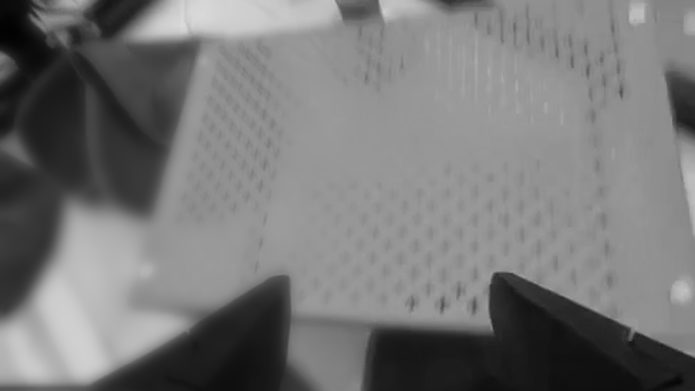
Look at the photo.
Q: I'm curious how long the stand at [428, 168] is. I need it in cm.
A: Roughly 31 cm.
